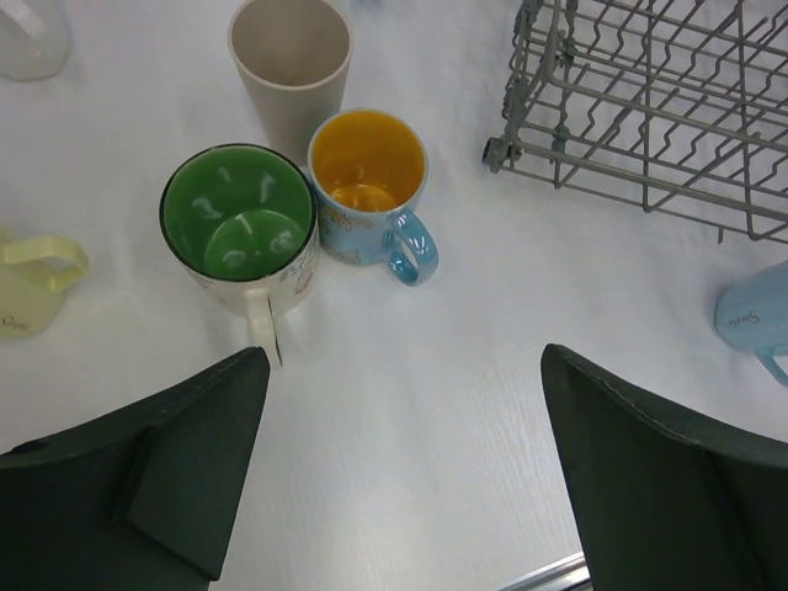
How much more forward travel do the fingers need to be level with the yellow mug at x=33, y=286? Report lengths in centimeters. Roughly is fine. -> 13 centimeters
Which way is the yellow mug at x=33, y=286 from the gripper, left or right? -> left
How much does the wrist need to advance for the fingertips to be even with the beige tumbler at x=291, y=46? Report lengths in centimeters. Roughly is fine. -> 32 centimeters
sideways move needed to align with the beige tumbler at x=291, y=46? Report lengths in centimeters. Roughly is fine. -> left 9 centimeters
